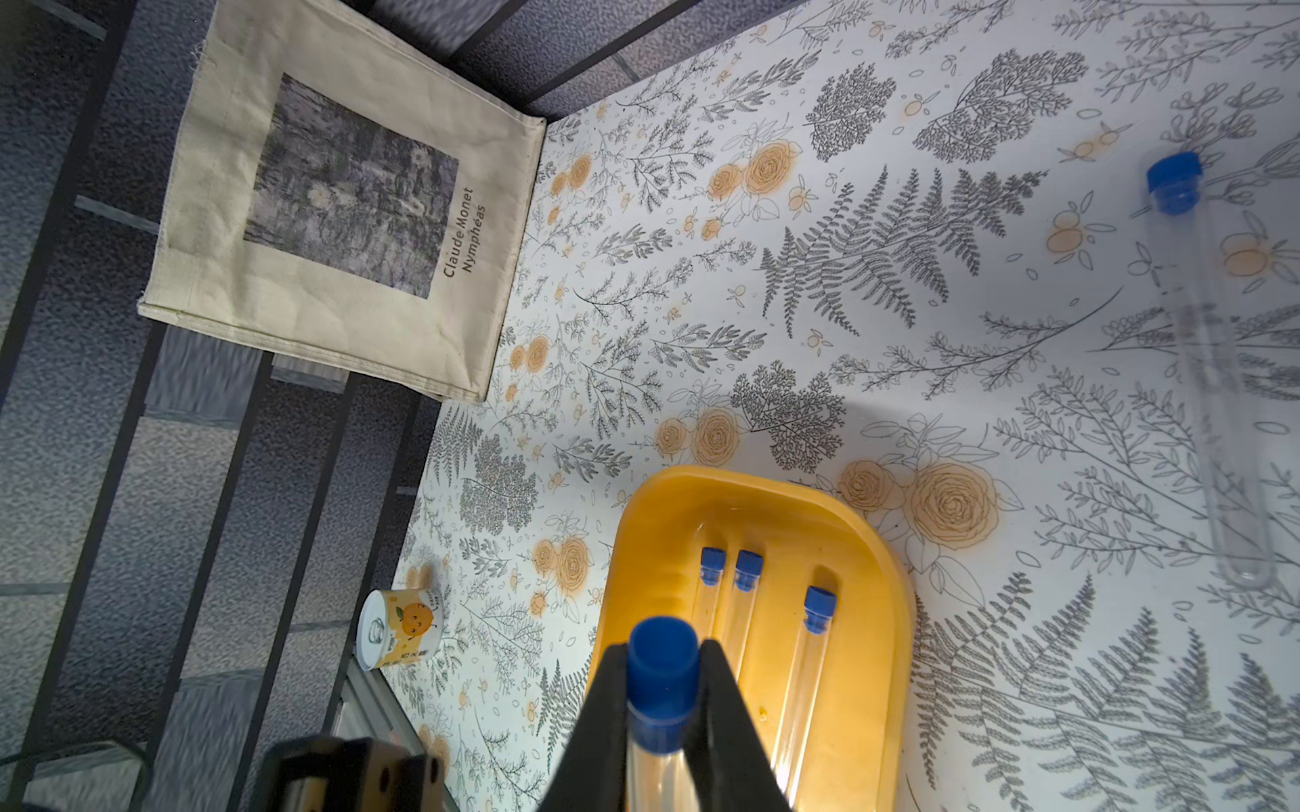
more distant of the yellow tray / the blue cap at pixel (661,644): yellow tray
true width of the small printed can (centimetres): 9.0
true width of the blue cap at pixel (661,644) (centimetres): 1.3
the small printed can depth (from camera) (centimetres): 48.2
